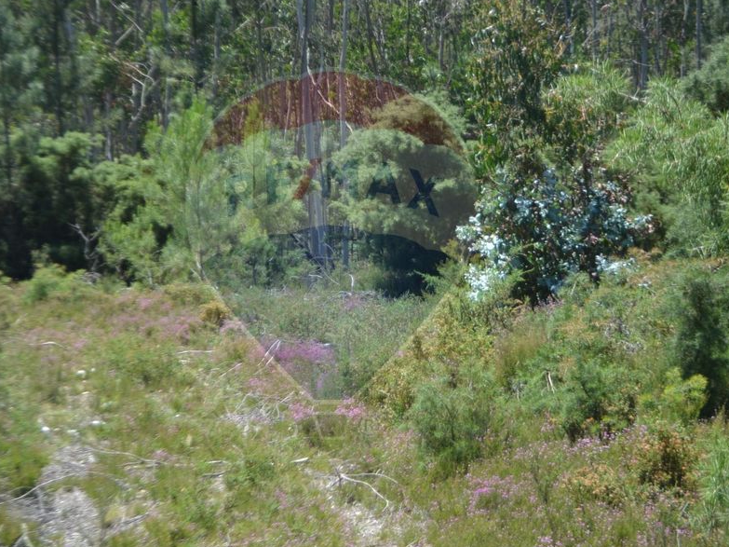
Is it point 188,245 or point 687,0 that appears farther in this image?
point 687,0

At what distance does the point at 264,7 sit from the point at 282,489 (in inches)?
835

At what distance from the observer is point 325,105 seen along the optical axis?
514 inches

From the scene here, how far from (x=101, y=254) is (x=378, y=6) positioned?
1502 cm

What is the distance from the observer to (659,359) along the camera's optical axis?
8099mm

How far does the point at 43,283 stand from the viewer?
11.9 metres

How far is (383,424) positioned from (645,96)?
4.13 m

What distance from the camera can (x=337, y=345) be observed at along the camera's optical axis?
8858mm

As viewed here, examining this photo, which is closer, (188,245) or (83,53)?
(188,245)

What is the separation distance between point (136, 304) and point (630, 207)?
6686 millimetres

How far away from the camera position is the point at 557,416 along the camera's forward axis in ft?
25.5

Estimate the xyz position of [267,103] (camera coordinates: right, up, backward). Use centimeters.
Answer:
(-136, 237, -1238)

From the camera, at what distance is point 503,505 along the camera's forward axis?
658 centimetres

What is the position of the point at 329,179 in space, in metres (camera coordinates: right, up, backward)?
(-0.39, 1.03, -9.76)

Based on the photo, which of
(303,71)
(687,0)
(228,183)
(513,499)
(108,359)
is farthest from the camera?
(687,0)

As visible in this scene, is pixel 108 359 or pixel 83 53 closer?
pixel 108 359

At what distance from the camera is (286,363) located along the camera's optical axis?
880 centimetres

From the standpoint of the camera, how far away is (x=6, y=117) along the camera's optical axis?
52.8 feet

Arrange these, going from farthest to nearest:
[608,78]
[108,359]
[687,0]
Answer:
[687,0] > [108,359] > [608,78]

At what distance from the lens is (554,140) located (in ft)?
39.6

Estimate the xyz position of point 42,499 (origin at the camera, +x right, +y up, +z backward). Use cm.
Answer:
(-214, -150, -587)

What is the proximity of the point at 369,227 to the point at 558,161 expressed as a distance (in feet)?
13.0

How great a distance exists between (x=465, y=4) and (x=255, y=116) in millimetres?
10894
